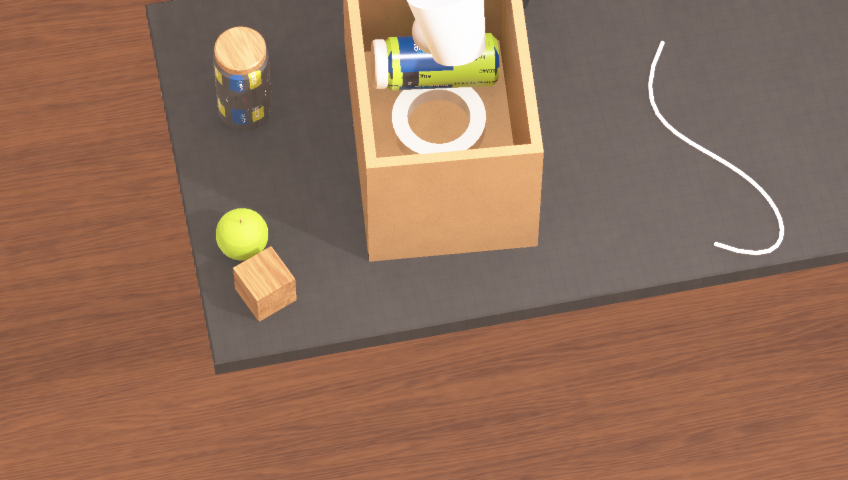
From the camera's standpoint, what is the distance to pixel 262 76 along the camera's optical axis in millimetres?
4050

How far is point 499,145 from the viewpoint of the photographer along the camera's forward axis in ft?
13.551

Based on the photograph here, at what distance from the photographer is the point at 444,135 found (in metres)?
4.137

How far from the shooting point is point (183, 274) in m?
5.069

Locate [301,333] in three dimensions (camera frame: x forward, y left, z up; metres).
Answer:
(4.012, 0.143, -0.109)

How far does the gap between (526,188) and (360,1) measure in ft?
1.088

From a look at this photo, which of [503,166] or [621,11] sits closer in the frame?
[503,166]

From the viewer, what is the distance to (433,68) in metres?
4.089

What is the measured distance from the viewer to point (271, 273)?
3.990 m

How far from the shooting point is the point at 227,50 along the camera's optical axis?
4.030 m

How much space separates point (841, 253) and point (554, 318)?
1018 mm

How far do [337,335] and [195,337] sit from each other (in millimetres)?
1035

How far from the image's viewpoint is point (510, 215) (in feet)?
13.108

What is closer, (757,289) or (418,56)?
(418,56)

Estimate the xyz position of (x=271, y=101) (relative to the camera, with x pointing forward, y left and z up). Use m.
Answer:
(4.134, 0.183, 0.166)

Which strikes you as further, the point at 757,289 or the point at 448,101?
the point at 757,289

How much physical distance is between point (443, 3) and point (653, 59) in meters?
0.311
